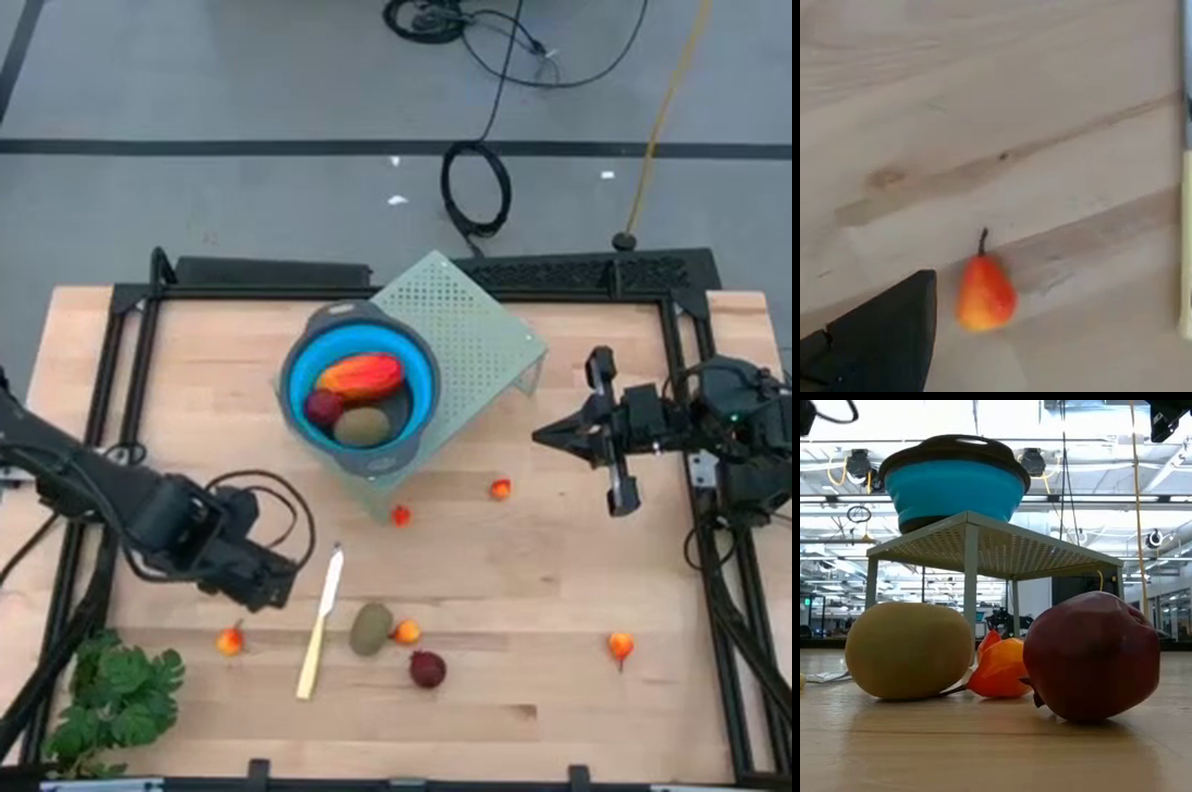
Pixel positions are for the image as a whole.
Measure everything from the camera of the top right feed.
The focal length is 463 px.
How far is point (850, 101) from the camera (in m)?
0.206
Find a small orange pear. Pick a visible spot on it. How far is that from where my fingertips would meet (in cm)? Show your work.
Where the fingertips would meet: pixel (1063, 285), depth: about 11.0 cm
Small orange pear: pixel (985, 297), depth: about 22.7 cm
Ahead = object depth - fingertip depth = 22.7 - 11.0 = 11.7 cm
Right of the fingertips: about -2.7 cm
Down from the fingertips: about 2.7 cm
Total distance = sqrt(ahead^2 + right^2 + down^2) = sqrt(11.7^2 + (-2.7)^2 + 2.7^2) = 12.3 cm
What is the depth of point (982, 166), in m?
0.223
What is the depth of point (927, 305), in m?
0.096
